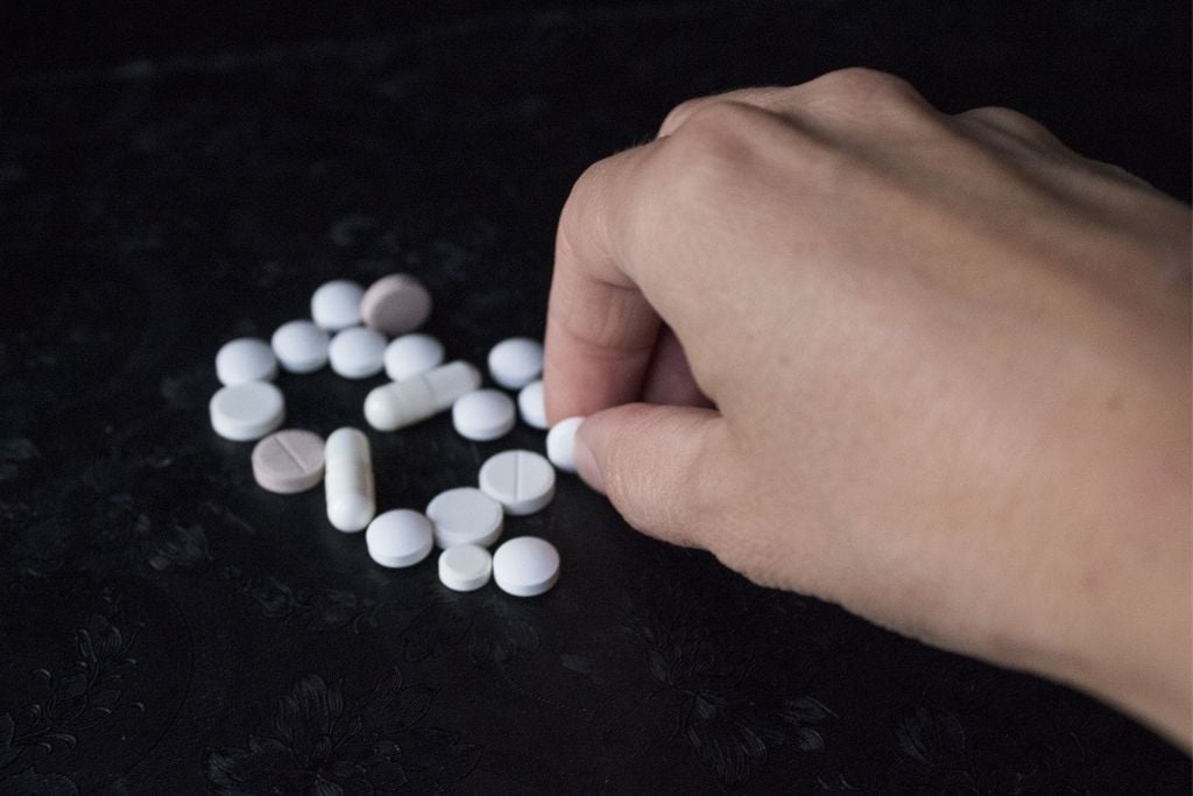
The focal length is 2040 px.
Q: Does the white round pill @ x=517, y=481 measure less than 3 centimetres from side to side?
A: yes
Q: Does a 3 centimetres opening suffice to grasp the beige pill @ x=289, y=460 across its width?
A: yes
